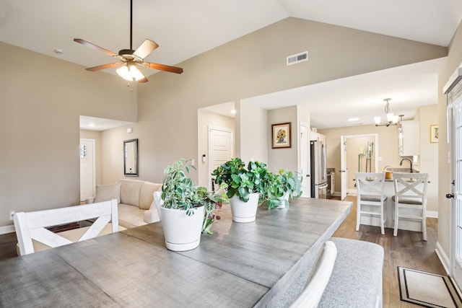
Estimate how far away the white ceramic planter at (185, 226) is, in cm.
86.5
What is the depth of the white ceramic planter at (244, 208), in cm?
121.3
